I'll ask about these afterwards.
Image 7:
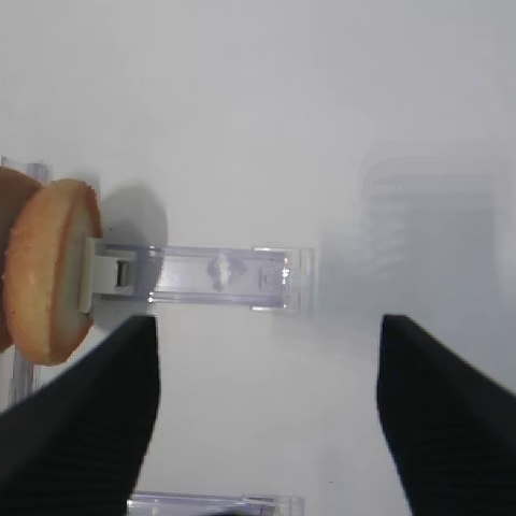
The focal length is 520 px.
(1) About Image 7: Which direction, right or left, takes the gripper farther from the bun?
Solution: Right.
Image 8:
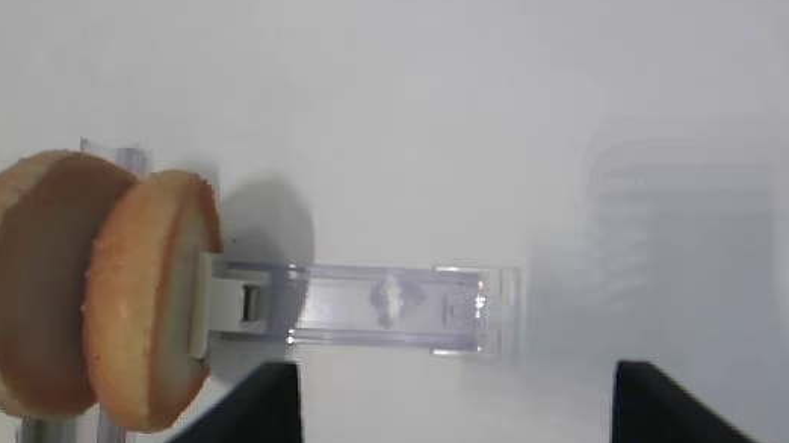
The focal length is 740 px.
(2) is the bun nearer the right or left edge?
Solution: Left.
